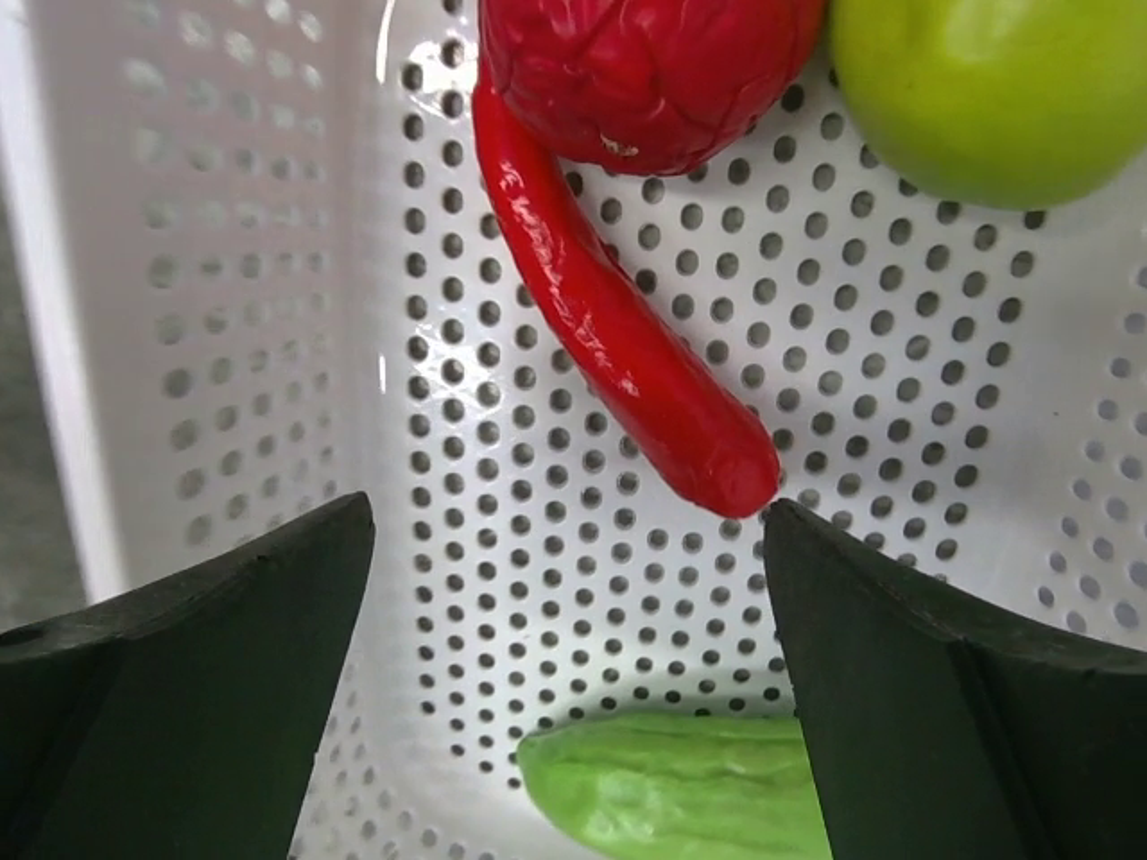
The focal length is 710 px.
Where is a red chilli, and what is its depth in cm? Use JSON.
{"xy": [610, 339], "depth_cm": 16.8}
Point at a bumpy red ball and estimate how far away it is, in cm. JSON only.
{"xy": [635, 72], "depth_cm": 11.7}
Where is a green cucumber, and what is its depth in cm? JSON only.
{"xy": [672, 791], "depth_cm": 20.2}
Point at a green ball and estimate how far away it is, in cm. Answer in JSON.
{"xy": [995, 90], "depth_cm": 11.5}
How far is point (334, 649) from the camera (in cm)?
12.9
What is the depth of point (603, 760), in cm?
21.1
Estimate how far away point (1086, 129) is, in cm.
11.6
